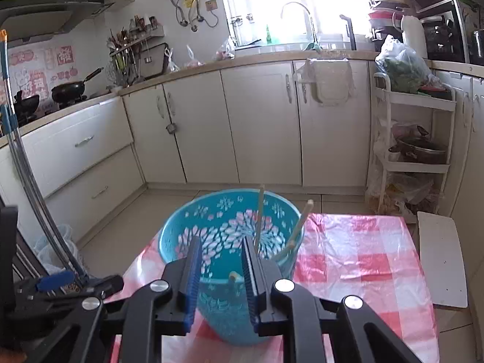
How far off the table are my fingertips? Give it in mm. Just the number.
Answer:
188
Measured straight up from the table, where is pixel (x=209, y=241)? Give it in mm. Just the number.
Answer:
98
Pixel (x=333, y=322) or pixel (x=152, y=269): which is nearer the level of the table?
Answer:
pixel (x=152, y=269)
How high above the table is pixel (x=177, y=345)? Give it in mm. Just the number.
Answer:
0
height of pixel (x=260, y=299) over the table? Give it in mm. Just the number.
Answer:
210
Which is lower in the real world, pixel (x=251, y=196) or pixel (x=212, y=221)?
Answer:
pixel (x=212, y=221)
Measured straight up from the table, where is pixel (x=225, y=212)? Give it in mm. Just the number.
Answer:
130
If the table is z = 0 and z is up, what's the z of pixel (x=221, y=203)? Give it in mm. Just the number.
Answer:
142
